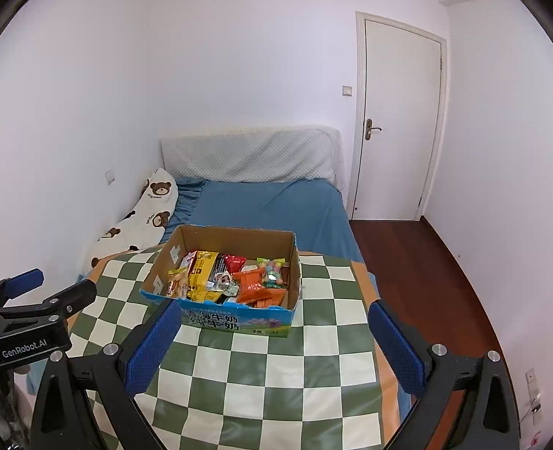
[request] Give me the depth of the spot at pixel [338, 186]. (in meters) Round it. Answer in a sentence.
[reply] The camera is separated from the spot at pixel [338, 186] by 2.0 m.
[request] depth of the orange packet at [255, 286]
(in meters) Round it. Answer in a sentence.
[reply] The photo places the orange packet at [255, 286] at a depth of 0.5 m.
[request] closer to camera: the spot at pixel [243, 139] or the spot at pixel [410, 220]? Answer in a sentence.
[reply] Out of the spot at pixel [243, 139] and the spot at pixel [410, 220], closest to the camera is the spot at pixel [243, 139].
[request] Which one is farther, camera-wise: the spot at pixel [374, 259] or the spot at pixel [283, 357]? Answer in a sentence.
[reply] Of the spot at pixel [374, 259] and the spot at pixel [283, 357], the more remote from the camera is the spot at pixel [374, 259].
